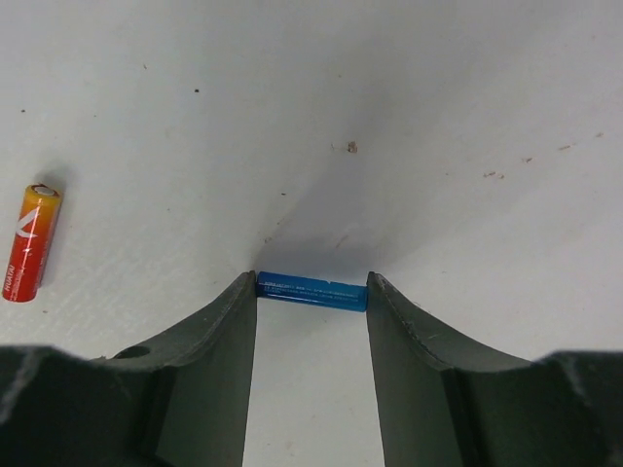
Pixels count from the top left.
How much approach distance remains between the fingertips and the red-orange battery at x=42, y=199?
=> 0.7cm
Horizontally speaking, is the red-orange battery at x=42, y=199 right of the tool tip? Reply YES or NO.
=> NO
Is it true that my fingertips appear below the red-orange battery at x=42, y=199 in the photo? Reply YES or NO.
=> YES
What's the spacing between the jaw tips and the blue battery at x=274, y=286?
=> 1.6cm
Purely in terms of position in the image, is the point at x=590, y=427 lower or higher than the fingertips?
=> lower
